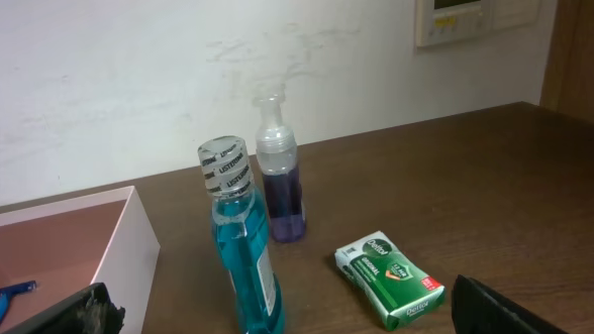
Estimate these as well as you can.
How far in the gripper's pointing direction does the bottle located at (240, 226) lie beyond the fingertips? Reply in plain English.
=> In the gripper's forward direction, the gap from the tips to the bottle located at (240, 226) measures 10.9 cm.
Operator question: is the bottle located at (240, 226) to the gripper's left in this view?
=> Yep.
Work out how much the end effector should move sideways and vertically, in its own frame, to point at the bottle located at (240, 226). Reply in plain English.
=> The in-plane displacement from the gripper axis to the bottle located at (240, 226) amounts to 1.8 cm left and 4.4 cm down.
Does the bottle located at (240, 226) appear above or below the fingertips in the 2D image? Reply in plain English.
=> In the 2D image, the bottle located at (240, 226) is above the fingertips.
